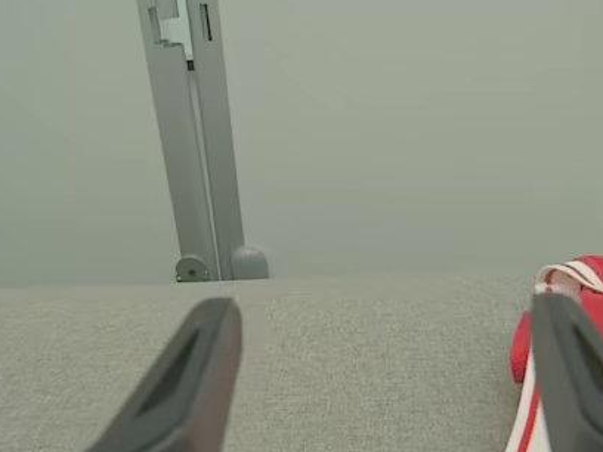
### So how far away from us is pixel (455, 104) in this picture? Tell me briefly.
Depth: 0.66 metres.

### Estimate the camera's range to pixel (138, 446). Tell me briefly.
Estimated at 0.08 metres.

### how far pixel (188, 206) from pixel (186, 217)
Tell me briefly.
Best guess: 0.01 metres.

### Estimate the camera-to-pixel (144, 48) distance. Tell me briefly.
Estimated at 0.65 metres.

